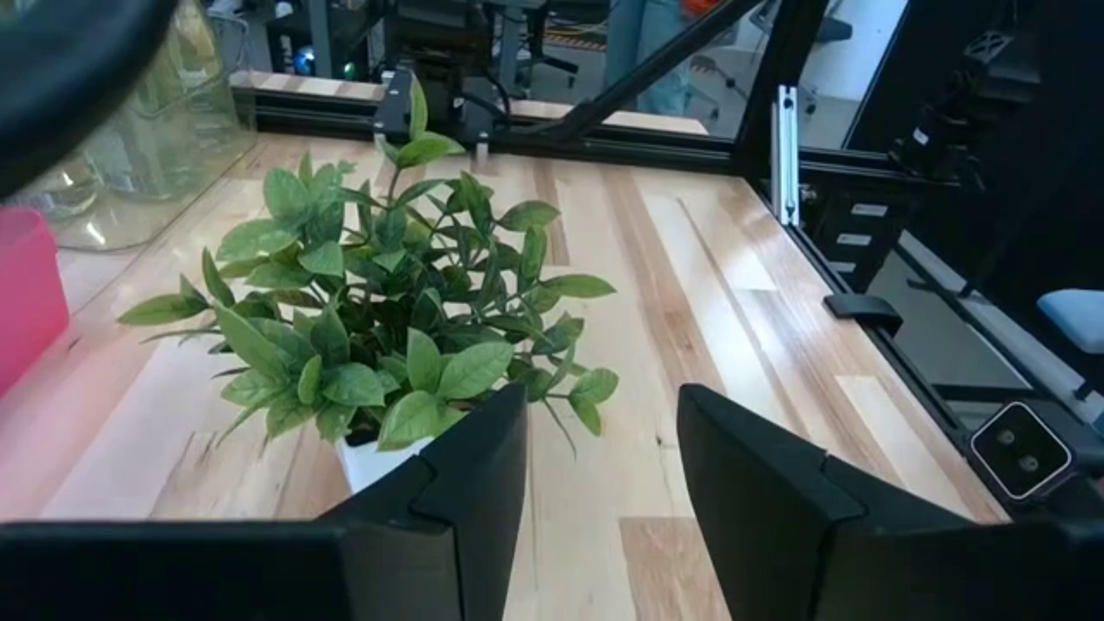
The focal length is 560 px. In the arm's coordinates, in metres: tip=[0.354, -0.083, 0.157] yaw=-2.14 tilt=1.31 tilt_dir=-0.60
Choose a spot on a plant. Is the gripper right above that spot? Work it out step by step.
Plant: pixel (432, 318)
Spot straight below the gripper: below the image
Offset right in the image ≈ -0.050 m
Offset up in the image ≈ 0.082 m
Image right, in the arm's axes = (cos(yaw), sin(yaw)) = (cos(-2.14), sin(-2.14)) = (-0.539, -0.842)
Image up, in the arm's axes = (-sin(yaw), cos(yaw)) = (0.842, -0.539)
Move = offset right × image right + offset up × image up = -0.050 × (-0.539, -0.842) + 0.082 × (0.842, -0.539) = (0.096, -0.002) m
New position = tip + move = (0.354, -0.083) + (0.096, -0.002) = (0.450, -0.085) m
Distance to move = √(0.096² + (-0.002)²) = 0.096 m
Lined up (within 0.02 m)? 0.096 ≥ 0.02, so no
